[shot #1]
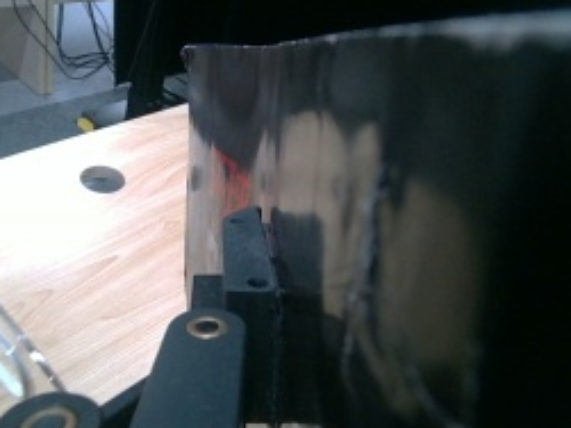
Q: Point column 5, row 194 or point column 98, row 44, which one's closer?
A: Should be point column 5, row 194.
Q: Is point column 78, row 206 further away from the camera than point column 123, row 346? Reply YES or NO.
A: YES
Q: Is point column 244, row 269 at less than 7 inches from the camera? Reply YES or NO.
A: YES
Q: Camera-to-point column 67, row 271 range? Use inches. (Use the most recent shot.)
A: It's 16.6 inches away.
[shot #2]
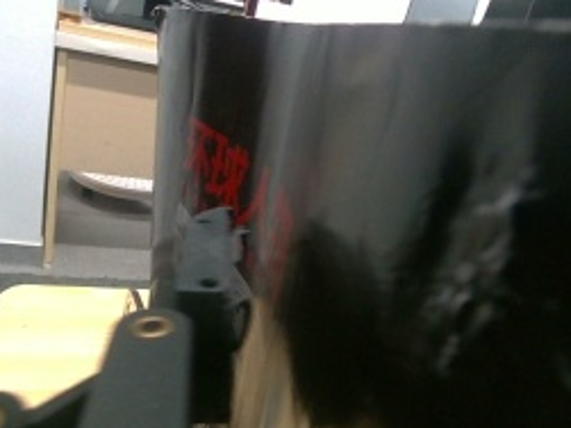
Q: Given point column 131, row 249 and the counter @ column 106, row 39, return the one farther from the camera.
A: Point column 131, row 249 is the farther one.
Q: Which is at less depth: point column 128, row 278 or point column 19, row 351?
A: The closer one is point column 19, row 351.
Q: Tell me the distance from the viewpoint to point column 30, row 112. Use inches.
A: Somewhere near 51.9 inches.
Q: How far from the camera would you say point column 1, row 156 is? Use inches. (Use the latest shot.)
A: Its depth is about 52.6 inches.
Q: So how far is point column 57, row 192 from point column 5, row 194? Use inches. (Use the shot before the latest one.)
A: Looks like 2.0 inches.
